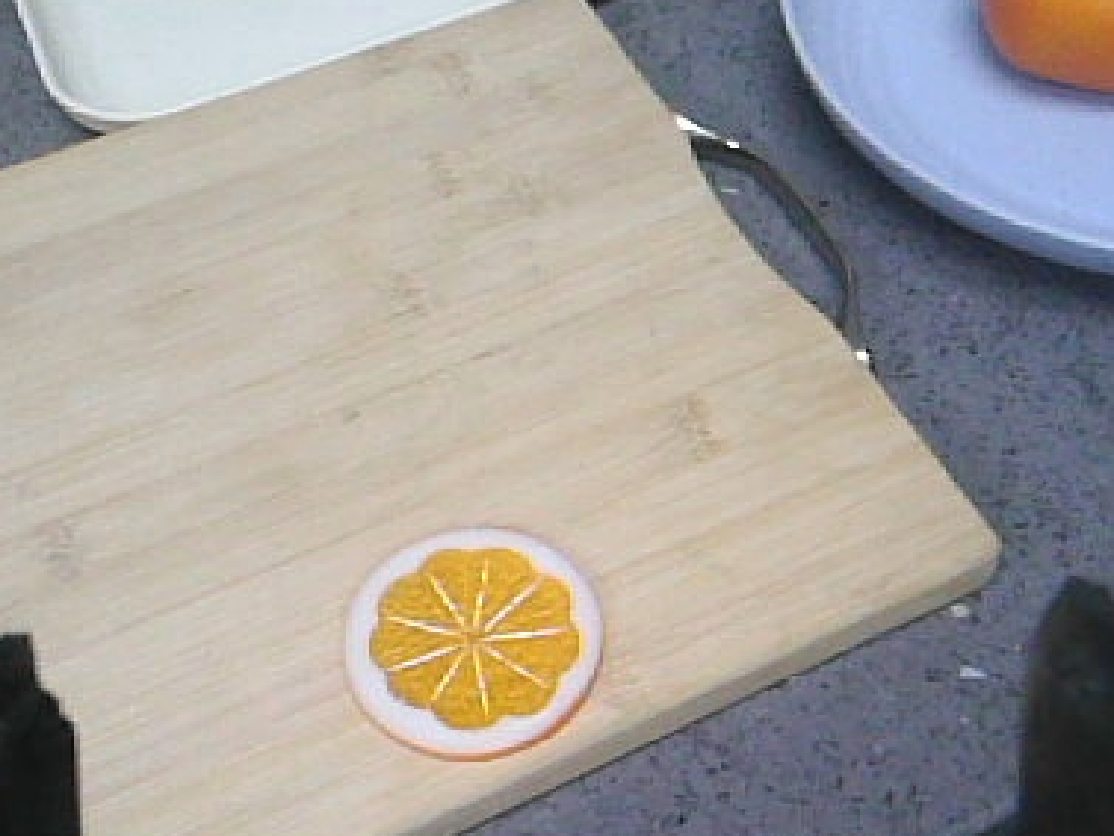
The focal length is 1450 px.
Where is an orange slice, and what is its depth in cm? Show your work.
Pixel: (471, 636)
Endpoints: (347, 642), (598, 642)
Span in pixels = 598 - 347 = 251 px
Real span ~ 5.7 cm
Depth = focal length * real span / span in pixels = 1450 * 5.7 / 251 = 32.9 cm
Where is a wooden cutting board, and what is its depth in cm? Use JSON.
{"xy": [122, 397], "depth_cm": 37.6}
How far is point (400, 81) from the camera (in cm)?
44.3
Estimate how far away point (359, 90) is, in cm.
44.2
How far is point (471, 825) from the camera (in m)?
0.316
